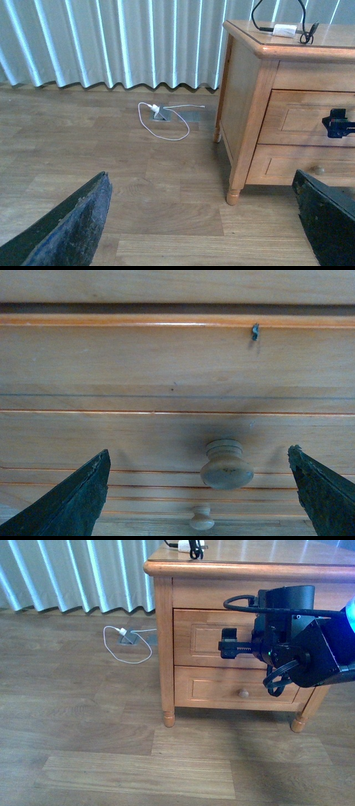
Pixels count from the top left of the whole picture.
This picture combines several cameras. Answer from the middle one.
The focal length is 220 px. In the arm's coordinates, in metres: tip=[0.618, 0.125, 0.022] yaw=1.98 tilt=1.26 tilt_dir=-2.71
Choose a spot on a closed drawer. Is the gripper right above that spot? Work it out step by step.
Closed drawer: pixel (167, 369)
Going straight down, the gripper lands at: (195, 454)
Offset right in the picture ≈ -0.009 m
Offset up in the picture ≈ 0.004 m
Picture right, in the arm's axes = (cos(yaw), sin(yaw)) = (cos(1.98), sin(1.98)) = (-0.398, 0.917)
Picture up, in the arm's axes = (-sin(yaw), cos(yaw)) = (-0.917, -0.398)
Move = offset right × picture right + offset up × picture up = -0.009 × (-0.398, 0.917) + 0.004 × (-0.917, -0.398) = (0.000, -0.010) m
Goal = tip + move = (0.618, 0.125) + (0.000, -0.010) = (0.618, 0.115) m
Distance to move = √(0.000² + (-0.010)²) = 0.010 m
Lined up (within 0.02 m)? 0.010 < 0.02, so yes
